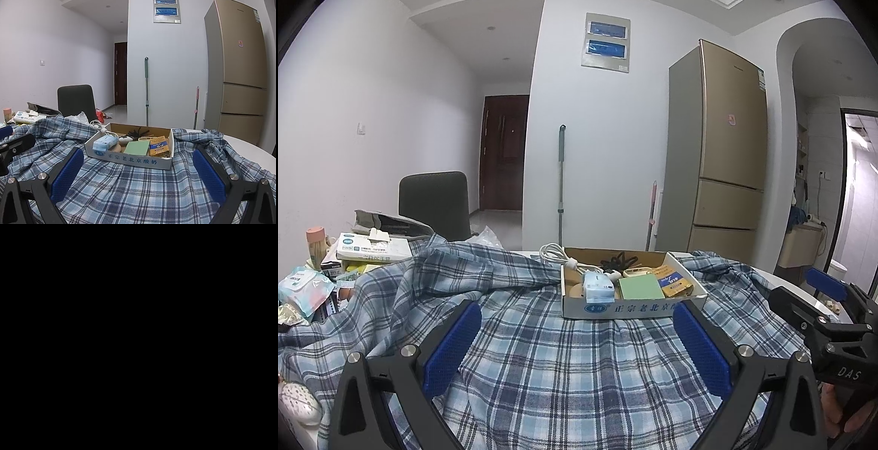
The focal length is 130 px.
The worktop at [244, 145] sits 0.4 m from the camera.
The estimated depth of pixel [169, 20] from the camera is 1.2 m.
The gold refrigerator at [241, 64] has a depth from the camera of 0.8 m.
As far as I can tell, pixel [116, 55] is 4.0 m from the camera.
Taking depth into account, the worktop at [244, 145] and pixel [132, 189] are 0.5 m apart.
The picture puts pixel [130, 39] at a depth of 1.4 m.
